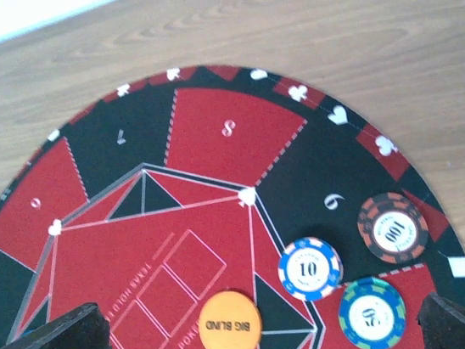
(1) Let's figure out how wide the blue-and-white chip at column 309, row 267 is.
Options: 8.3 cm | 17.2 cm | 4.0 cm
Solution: 4.0 cm
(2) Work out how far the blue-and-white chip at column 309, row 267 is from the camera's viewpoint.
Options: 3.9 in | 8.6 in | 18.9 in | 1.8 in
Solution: 8.6 in
